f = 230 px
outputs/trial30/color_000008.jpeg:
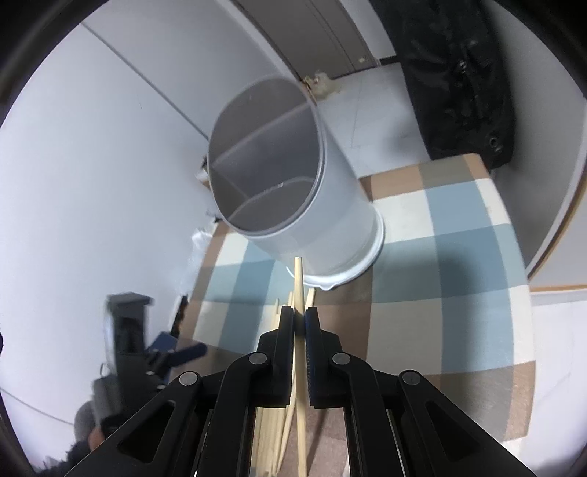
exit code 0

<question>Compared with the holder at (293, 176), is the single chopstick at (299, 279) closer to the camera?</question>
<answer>yes</answer>
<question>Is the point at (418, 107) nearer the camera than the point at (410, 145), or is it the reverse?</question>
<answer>the point at (418, 107)</answer>
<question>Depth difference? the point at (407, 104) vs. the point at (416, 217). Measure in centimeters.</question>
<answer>roughly 79.6 cm</answer>
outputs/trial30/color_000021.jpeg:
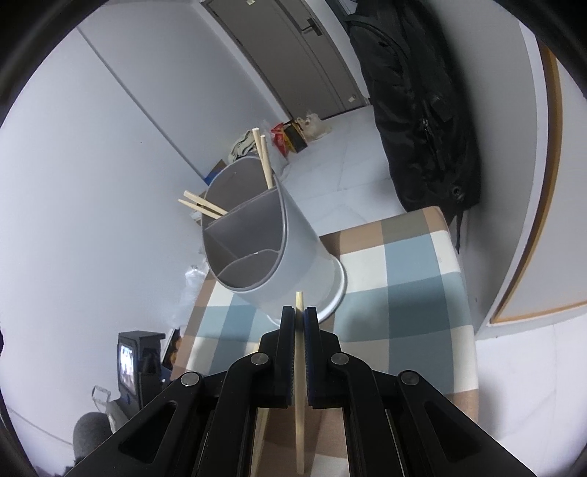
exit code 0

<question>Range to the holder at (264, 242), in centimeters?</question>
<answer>roughly 25.1 cm</answer>
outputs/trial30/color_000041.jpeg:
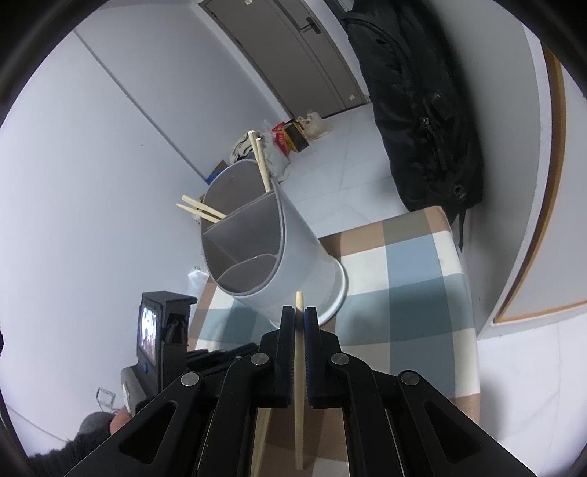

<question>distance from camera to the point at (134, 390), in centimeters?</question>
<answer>roughly 11.5 cm</answer>
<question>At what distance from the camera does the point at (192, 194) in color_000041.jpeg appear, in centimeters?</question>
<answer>roughly 121.7 cm</answer>
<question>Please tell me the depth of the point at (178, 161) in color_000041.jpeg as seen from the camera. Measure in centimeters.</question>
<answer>roughly 112.7 cm</answer>
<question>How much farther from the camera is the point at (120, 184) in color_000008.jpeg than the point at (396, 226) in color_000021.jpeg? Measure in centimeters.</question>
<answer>46.4 cm</answer>
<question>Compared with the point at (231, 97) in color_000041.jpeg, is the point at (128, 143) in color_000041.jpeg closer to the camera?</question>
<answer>yes</answer>
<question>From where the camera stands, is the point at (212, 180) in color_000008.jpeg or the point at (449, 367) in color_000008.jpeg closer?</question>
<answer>the point at (449, 367) in color_000008.jpeg</answer>
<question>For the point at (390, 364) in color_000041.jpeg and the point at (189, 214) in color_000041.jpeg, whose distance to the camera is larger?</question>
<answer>the point at (189, 214) in color_000041.jpeg</answer>
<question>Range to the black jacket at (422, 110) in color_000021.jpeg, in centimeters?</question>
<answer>roughly 21.8 cm</answer>
